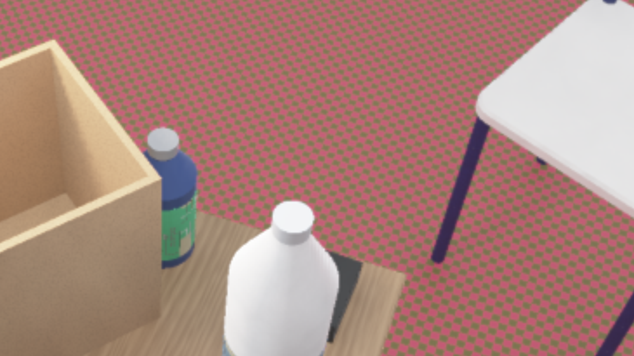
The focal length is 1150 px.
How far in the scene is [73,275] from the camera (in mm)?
1007

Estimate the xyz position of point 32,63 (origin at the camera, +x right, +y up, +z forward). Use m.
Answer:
(-0.269, 0.110, 1.074)

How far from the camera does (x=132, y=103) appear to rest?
2618 mm

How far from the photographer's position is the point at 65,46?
2715mm

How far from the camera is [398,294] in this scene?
120.5cm

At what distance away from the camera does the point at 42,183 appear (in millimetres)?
1204

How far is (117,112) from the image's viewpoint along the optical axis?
2.596 m

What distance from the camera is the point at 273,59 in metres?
2.753

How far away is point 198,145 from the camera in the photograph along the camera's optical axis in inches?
100.70

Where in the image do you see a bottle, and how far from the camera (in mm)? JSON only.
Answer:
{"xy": [275, 334], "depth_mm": 903}

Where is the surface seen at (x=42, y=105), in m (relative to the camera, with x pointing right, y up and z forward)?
(-0.271, 0.074, 1.122)
